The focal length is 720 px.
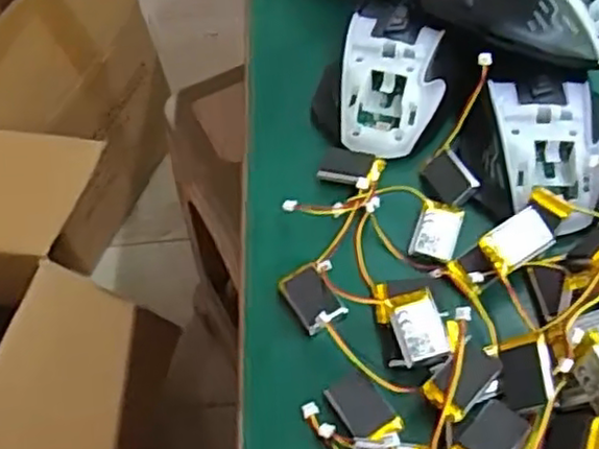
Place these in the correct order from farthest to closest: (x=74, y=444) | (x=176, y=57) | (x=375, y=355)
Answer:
1. (x=176, y=57)
2. (x=74, y=444)
3. (x=375, y=355)

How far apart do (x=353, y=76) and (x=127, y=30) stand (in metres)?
0.947

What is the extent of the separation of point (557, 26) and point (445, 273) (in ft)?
0.466

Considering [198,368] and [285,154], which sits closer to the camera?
[285,154]

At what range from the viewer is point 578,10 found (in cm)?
35.7

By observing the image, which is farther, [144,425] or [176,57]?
[176,57]

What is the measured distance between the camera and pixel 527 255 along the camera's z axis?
32.2 centimetres

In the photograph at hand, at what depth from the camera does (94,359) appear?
797mm

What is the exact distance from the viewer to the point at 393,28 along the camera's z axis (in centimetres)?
38.7

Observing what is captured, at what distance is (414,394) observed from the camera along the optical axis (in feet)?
0.997

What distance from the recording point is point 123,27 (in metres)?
1.235

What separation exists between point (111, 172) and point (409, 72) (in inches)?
36.65

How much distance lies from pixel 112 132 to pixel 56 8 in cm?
21.4

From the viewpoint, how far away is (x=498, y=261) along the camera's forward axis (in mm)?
319

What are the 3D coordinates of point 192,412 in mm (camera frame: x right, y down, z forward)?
(-158, 282, 1131)

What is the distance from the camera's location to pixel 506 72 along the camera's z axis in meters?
0.362

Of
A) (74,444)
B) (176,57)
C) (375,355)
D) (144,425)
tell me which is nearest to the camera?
(375,355)

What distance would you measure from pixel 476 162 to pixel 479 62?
0.052 metres

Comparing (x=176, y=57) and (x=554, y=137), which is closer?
(x=554, y=137)

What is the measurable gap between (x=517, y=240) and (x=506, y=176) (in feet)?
0.130

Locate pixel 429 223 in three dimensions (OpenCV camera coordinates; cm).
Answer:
(6.4, 0.0, 35.0)

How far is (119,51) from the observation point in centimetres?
124.1

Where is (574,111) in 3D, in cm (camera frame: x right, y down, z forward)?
(13.9, -5.7, 34.9)
